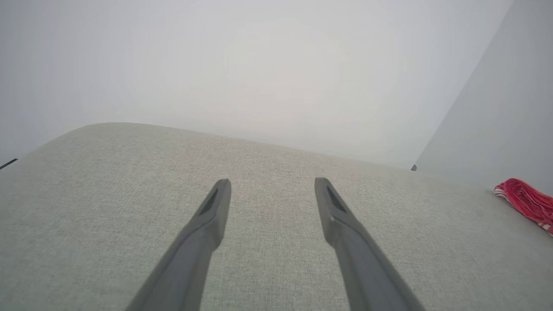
How do point 265,113 and point 387,288 compare, which is closer to the camera?
(A) point 265,113 (B) point 387,288
B
